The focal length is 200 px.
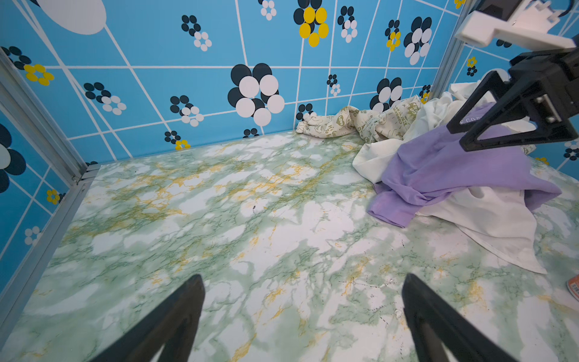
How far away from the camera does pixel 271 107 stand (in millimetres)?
632

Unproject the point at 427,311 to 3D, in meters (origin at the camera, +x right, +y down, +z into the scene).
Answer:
(0.047, 0.050, 0.076)

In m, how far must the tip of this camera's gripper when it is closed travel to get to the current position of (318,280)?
0.247

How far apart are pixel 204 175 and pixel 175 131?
18.0 cm

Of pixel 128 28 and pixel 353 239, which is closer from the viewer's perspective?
pixel 353 239

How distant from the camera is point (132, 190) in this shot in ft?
1.446

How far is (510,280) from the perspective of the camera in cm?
32.0

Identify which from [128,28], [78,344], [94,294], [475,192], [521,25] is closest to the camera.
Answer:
[521,25]

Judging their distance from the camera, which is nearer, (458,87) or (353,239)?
(353,239)

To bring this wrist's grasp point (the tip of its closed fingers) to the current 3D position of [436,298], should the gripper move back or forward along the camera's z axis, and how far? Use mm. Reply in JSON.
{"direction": "back", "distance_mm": 18}

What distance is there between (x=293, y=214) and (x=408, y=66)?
681 millimetres

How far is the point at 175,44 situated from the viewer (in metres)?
0.461

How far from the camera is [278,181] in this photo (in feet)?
1.553

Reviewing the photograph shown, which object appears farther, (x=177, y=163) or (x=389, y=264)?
(x=177, y=163)

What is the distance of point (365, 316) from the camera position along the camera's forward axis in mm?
279

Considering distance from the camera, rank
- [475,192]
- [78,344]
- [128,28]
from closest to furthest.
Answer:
[78,344] → [475,192] → [128,28]

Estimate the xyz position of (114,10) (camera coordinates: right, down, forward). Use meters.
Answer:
(-0.369, -0.288, 0.396)

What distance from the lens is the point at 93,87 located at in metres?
0.446

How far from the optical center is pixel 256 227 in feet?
1.244

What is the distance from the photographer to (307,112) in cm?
68.8

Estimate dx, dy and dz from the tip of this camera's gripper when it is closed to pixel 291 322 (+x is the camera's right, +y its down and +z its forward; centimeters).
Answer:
(-1.3, 14.3, 17.7)

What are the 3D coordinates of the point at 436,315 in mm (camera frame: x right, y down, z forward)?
(47, 49, 71)

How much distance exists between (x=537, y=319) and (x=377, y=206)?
0.249 m

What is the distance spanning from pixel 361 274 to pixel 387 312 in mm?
55

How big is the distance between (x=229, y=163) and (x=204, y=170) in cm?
6.2

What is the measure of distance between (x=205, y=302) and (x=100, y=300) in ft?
0.484

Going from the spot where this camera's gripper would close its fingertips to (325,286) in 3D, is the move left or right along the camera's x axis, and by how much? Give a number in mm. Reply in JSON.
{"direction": "right", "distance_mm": 37}
